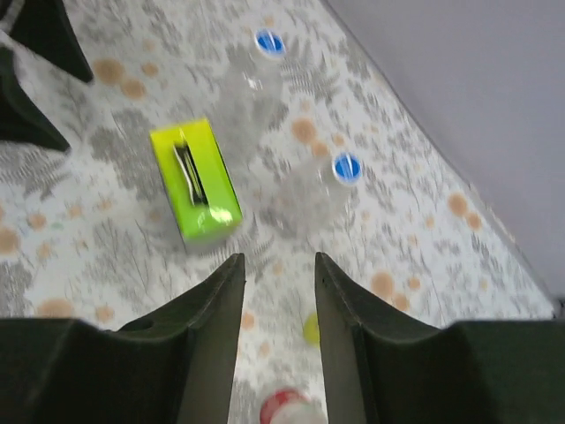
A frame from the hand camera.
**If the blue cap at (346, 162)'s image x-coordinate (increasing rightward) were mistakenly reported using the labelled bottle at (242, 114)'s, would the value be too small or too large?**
too small

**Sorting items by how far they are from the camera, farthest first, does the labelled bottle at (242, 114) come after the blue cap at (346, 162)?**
no

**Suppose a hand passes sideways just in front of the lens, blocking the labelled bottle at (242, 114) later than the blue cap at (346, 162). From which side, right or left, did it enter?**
right

